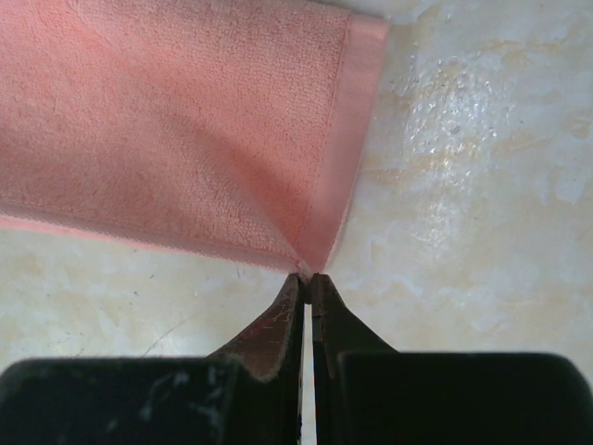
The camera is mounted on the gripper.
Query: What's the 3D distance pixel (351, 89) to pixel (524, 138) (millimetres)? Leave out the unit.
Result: 79
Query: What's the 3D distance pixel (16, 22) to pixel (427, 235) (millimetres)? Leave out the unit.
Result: 211
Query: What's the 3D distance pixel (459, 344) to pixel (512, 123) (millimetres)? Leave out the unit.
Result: 120
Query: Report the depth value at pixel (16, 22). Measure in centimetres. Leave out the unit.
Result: 18.5
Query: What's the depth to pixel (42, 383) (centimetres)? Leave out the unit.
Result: 3.3
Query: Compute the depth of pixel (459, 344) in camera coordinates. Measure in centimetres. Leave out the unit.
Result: 21.5
